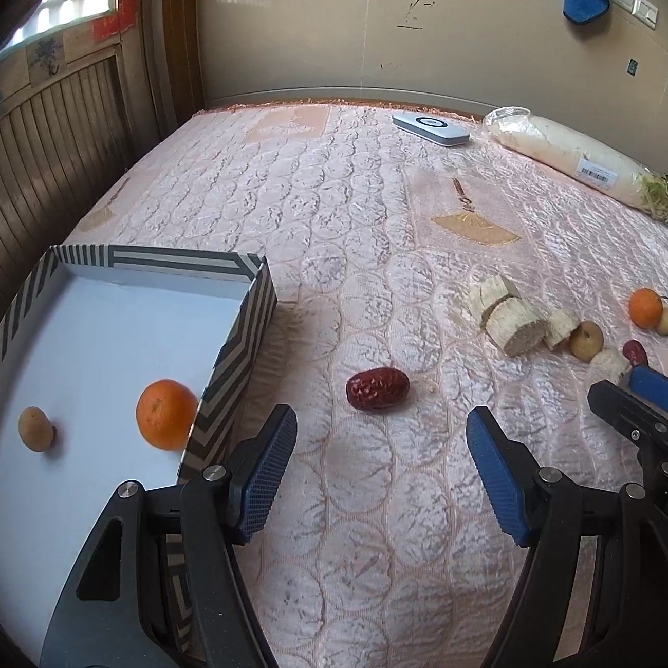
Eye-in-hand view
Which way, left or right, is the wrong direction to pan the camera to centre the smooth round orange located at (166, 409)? right
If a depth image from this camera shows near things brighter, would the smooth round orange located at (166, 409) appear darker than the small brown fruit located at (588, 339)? no
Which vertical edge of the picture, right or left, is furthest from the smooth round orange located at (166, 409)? right
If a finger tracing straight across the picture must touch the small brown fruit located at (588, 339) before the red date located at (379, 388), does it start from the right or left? right
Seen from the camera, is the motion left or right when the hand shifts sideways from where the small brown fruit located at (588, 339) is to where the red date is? left
